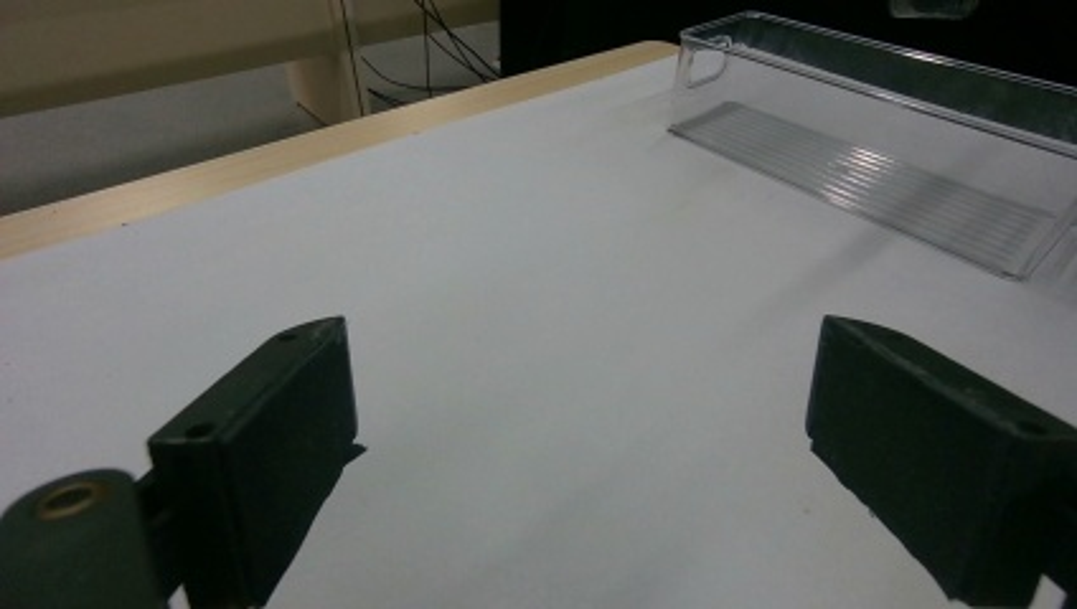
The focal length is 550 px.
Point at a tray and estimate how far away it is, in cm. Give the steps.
Pixel: (892, 140)
Edge pixels: (862, 216), (902, 49)
Size in the image = √((902 − 862)² + (216 − 49)²) = 172 px
Actual size ≈ 10.9 cm
Depth = focal length × actual size / size in the image = 550 × 10.9 / 172 = 34.9 cm
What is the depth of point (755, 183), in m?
0.39
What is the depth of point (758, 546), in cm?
19.3
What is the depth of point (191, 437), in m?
0.06
